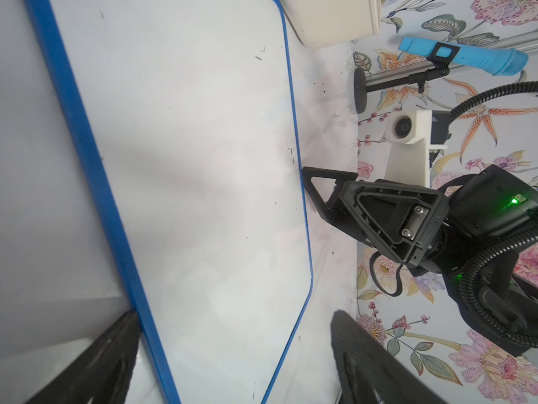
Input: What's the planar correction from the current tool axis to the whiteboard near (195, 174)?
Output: left 0.022 m / up 0.043 m
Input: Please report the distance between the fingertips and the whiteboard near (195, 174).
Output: 0.071 m
